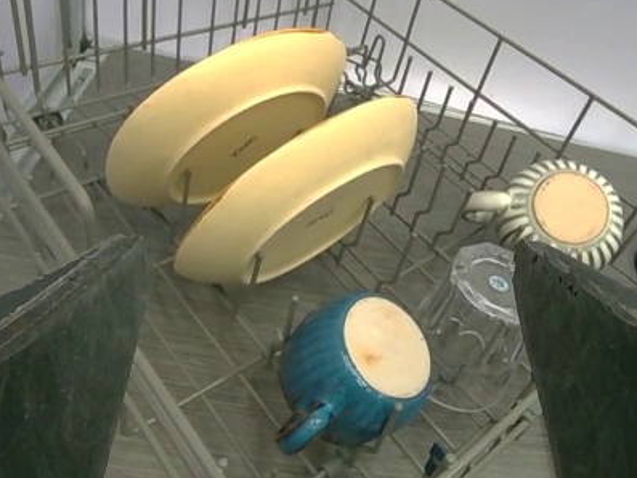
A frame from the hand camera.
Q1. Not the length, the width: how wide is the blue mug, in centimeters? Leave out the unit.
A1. 8.8

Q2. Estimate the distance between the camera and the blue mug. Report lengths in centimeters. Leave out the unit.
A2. 34.0

